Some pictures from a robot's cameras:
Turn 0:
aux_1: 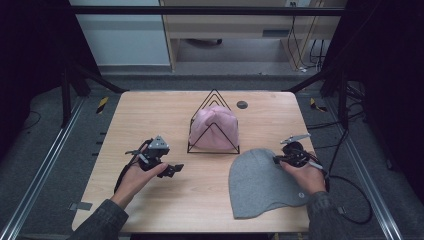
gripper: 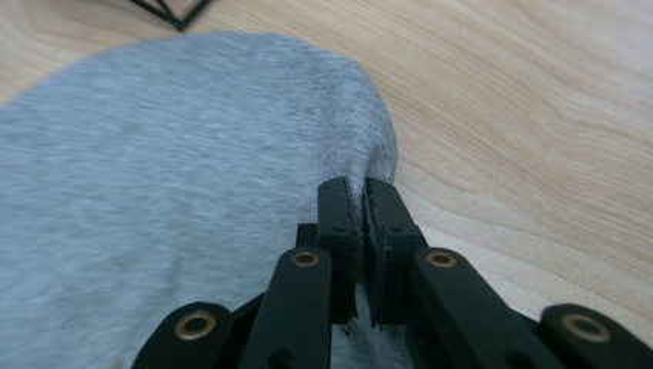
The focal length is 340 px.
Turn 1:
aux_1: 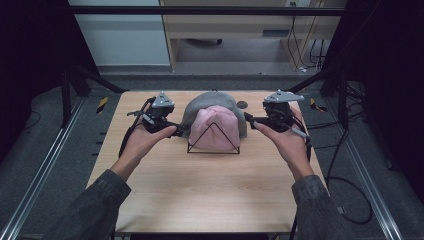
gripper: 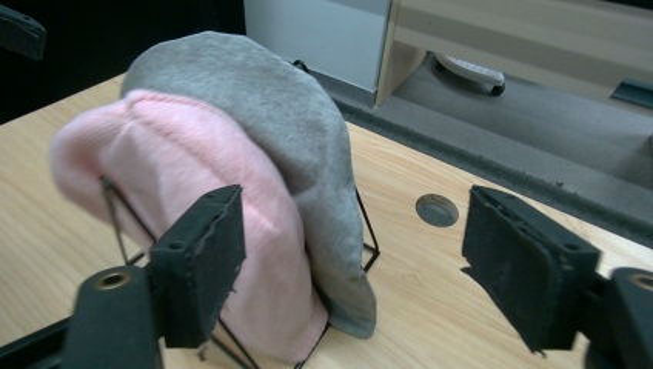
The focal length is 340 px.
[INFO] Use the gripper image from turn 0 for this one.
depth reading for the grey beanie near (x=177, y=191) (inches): 5
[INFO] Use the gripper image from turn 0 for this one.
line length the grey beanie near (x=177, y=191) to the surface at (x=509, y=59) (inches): 6
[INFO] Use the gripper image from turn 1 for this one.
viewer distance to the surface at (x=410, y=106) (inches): 62
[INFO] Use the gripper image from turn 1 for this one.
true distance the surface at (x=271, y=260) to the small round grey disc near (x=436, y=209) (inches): 11
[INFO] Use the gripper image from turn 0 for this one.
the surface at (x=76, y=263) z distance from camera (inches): 5
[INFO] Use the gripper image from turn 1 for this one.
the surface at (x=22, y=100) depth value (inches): 47
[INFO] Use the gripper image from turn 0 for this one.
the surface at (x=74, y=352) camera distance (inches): 5
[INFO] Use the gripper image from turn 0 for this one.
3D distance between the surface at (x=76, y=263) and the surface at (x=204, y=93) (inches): 3
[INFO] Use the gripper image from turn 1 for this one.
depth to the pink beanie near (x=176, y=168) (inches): 6
